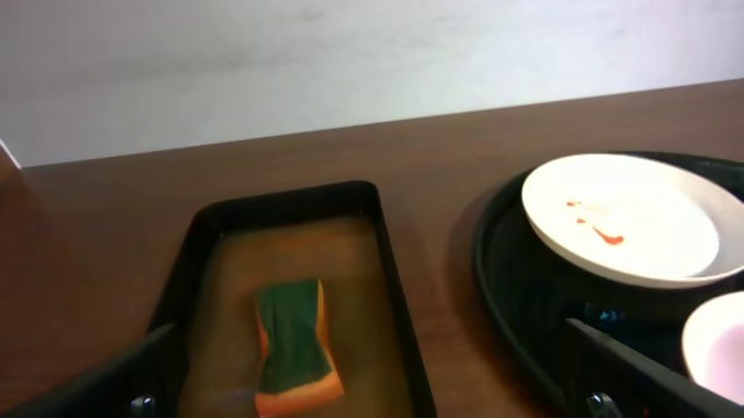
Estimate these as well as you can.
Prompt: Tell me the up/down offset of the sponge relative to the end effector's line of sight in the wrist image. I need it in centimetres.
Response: 13.3 centimetres down

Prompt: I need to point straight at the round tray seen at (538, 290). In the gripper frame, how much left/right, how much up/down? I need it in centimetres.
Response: 13.6 centimetres right, 12.3 centimetres down

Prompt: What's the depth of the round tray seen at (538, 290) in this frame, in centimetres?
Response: about 30.8 centimetres

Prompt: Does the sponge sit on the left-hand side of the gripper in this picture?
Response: yes

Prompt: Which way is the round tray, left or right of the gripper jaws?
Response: right

